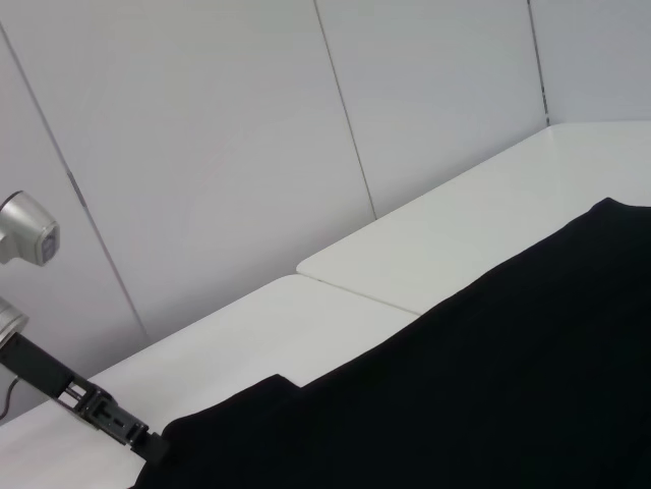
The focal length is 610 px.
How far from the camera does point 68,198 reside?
2.481ft

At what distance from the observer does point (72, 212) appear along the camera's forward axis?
76.2 cm

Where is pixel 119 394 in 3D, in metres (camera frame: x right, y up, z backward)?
(-0.232, -0.162, -0.679)

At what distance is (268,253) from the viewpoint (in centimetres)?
90.1

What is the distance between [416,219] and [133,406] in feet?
1.522

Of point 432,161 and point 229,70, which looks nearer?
point 229,70

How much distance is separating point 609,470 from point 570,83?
81.7 centimetres

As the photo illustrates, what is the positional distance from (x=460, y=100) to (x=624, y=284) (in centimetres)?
53.2

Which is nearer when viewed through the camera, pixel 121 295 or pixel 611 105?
pixel 121 295

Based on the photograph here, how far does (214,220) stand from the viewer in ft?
2.790

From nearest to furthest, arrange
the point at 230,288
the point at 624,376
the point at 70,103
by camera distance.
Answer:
the point at 624,376
the point at 70,103
the point at 230,288

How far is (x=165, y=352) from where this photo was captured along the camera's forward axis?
2.440 feet

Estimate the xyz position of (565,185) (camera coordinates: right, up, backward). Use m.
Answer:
(0.316, 0.082, -0.841)

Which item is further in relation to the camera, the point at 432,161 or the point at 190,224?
the point at 432,161

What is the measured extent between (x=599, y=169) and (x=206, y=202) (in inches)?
21.35

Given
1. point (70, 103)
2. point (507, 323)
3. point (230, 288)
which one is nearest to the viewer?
point (507, 323)

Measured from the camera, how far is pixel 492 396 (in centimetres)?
47.8

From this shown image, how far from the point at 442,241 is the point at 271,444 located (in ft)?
1.269

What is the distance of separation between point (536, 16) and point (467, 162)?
10.30 inches

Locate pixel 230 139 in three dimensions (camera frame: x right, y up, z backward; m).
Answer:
(-0.138, 0.145, -0.839)

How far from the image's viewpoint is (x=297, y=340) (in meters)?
0.668

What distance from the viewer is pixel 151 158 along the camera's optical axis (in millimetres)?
793

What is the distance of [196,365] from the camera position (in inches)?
27.01
